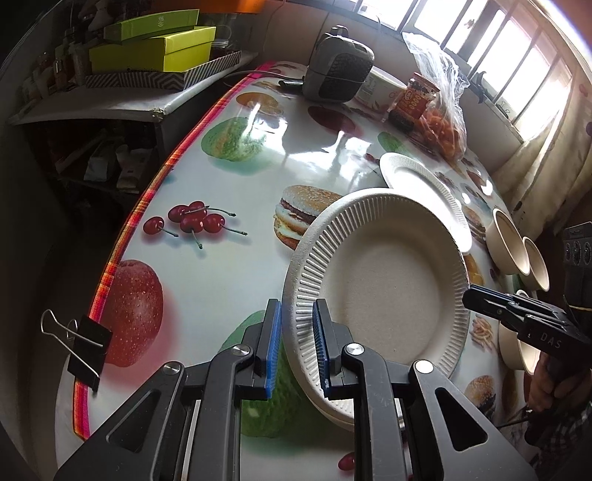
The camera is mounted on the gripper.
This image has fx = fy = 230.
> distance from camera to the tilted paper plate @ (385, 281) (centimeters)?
15.6
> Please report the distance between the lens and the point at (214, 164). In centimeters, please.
20.7
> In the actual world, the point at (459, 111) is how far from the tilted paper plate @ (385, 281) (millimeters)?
562
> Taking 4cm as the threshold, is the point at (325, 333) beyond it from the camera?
Yes.
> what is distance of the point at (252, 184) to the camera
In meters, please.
0.206
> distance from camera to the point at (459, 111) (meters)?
0.384
